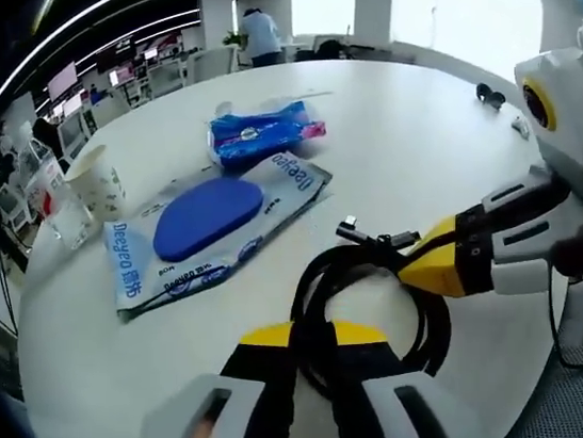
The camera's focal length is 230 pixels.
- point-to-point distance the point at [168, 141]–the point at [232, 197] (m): 0.26
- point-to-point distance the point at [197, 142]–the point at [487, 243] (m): 0.37
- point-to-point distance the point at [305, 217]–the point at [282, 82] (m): 0.54
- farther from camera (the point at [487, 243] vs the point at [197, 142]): point at [197, 142]
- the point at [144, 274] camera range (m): 0.16
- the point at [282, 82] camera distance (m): 0.56
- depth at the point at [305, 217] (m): 0.19
